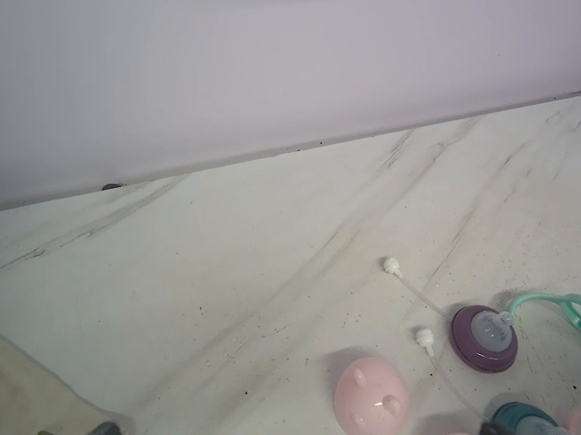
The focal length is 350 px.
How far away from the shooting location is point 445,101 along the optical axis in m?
0.639

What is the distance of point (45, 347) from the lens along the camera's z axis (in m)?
0.371

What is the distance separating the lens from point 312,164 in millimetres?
551

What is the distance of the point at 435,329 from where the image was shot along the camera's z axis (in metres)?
0.376

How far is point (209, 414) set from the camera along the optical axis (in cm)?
32.5

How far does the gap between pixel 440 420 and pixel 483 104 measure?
0.567m

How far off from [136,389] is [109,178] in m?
0.322

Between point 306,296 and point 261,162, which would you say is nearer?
point 306,296

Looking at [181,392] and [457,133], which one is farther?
[457,133]

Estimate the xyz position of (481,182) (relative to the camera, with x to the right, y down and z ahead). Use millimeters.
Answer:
(287, -49, 524)

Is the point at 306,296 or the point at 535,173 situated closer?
the point at 306,296

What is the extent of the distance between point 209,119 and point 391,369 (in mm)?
406

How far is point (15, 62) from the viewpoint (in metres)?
0.424

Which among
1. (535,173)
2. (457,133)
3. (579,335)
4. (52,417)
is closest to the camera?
(52,417)

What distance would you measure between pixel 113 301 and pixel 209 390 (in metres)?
0.153

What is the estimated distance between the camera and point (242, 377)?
346 millimetres

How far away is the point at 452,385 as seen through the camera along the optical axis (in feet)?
1.104

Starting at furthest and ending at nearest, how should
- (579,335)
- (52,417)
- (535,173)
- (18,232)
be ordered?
(535,173) > (18,232) > (579,335) > (52,417)

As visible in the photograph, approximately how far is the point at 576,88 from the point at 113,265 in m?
0.900

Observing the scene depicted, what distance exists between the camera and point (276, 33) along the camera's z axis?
1.580 feet

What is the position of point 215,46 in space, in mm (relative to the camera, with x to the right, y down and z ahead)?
(-94, -202, 471)

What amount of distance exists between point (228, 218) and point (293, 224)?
3.49 inches

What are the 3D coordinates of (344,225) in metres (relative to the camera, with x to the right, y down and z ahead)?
(0.073, 0.011, 0.473)
